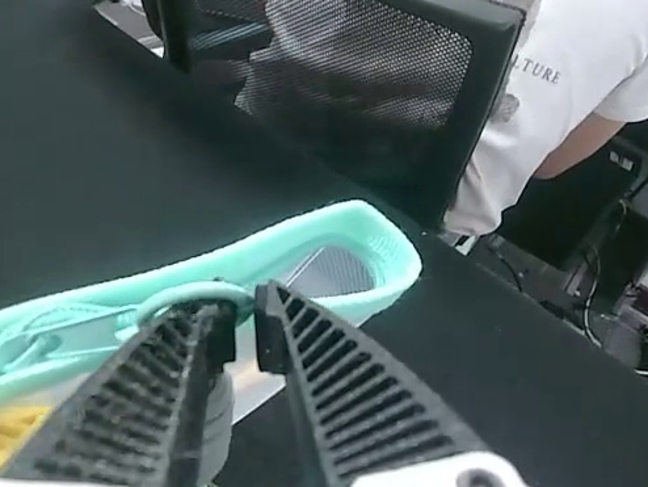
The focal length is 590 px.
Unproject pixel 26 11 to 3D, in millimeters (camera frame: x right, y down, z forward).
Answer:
(-301, -236, 594)

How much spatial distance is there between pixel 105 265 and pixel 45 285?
3.7 centimetres

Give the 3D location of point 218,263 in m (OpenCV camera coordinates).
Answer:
(-0.027, 0.005, 0.149)

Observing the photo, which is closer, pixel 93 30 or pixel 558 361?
pixel 558 361

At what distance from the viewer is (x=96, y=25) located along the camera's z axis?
59.9cm

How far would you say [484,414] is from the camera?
1.201 feet

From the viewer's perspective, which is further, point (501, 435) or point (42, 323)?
point (501, 435)

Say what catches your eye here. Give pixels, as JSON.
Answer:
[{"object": "black mesh chair", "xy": [335, 55]}]

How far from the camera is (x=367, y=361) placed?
107 millimetres

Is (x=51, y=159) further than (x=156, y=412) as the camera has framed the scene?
Yes

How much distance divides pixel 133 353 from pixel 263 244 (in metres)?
0.05

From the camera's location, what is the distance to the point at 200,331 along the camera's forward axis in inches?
4.57

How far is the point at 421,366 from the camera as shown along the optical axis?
0.38 metres

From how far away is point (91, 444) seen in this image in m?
0.09

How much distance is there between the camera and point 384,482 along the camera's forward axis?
0.08 meters

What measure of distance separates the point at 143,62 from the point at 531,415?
1.500ft

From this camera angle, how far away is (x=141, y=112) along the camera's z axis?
50.7 cm

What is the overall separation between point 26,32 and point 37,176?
222 millimetres
